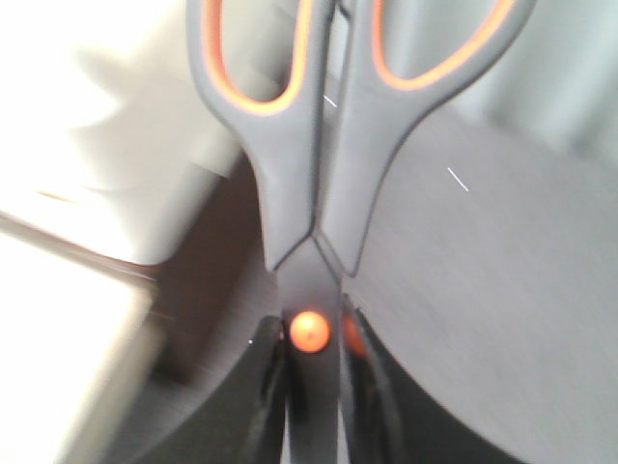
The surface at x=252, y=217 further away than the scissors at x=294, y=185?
Yes
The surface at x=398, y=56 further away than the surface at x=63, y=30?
Yes
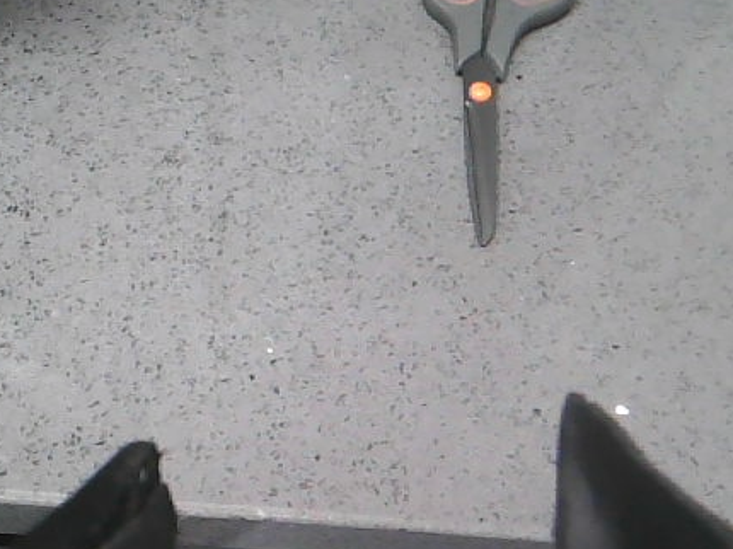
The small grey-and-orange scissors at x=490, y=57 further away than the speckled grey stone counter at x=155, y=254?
Yes
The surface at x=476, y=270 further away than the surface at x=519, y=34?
No
